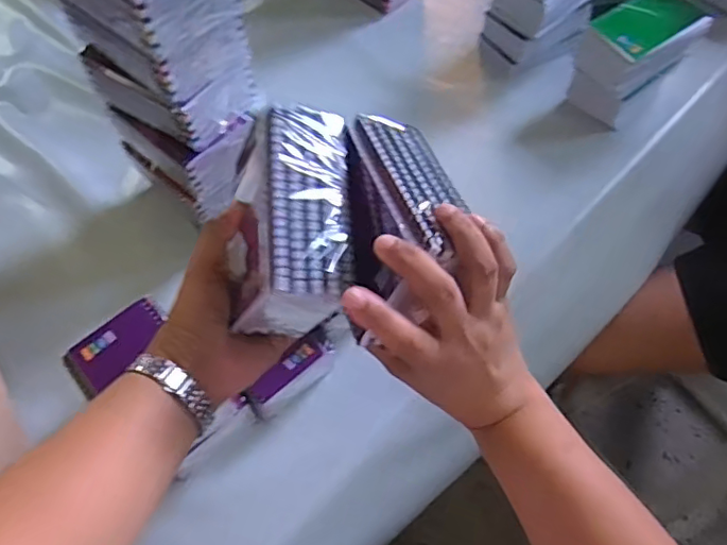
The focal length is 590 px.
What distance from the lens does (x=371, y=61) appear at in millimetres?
866

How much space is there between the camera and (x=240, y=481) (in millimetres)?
589

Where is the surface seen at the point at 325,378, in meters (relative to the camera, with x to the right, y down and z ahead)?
(-0.040, 0.113, 0.632)

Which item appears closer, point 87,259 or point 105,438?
point 105,438

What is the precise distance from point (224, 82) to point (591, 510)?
470 mm

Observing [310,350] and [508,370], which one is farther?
[310,350]

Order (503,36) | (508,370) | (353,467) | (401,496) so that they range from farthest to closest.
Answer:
(503,36)
(401,496)
(353,467)
(508,370)

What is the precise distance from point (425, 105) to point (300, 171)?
489 mm

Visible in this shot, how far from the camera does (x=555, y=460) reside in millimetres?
375

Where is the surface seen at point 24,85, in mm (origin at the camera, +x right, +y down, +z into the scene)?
(-466, -257, 864)

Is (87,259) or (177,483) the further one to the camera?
(87,259)

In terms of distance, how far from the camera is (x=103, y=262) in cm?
73.9

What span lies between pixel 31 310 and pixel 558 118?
0.691 meters

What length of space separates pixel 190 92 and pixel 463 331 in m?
0.343

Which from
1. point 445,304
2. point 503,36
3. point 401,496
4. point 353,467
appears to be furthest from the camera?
point 503,36

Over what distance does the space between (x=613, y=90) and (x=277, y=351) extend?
557 mm

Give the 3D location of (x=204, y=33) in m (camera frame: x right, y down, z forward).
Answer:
(-0.129, -0.193, 0.502)

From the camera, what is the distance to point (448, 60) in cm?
87.5

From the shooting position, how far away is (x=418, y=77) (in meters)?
0.860

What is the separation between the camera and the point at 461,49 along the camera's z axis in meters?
0.882

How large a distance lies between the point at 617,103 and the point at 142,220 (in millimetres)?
616

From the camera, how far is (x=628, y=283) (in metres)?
0.762

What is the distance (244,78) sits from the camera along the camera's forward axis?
587 millimetres
